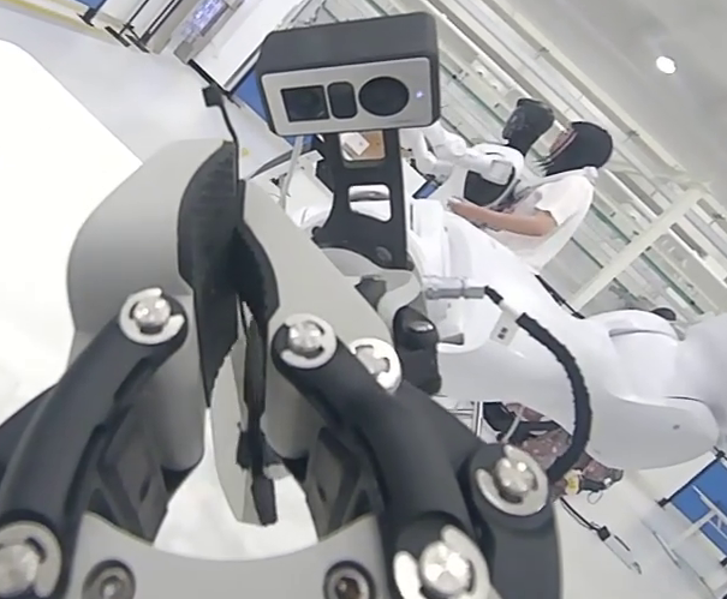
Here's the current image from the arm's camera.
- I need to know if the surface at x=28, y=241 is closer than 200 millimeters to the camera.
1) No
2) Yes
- 1
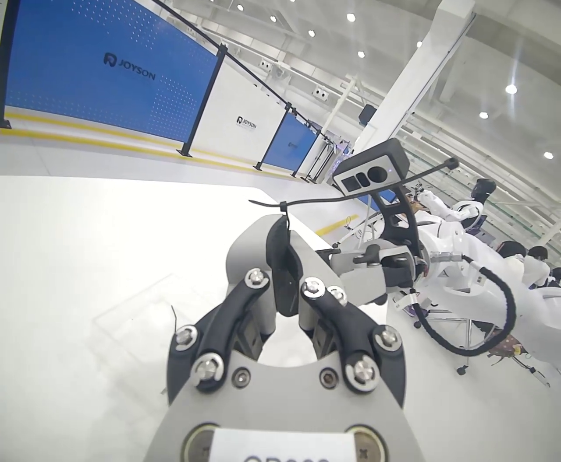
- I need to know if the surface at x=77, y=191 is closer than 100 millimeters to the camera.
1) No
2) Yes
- 1
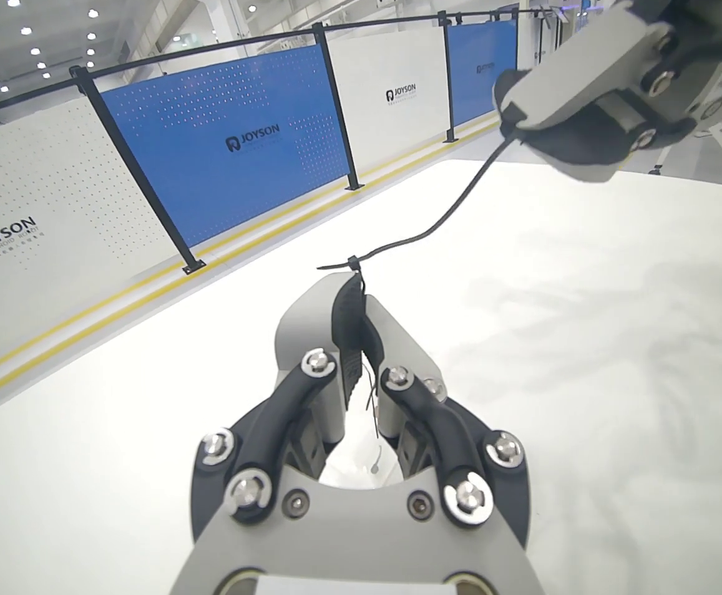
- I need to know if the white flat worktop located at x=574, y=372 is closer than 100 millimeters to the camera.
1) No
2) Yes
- 1
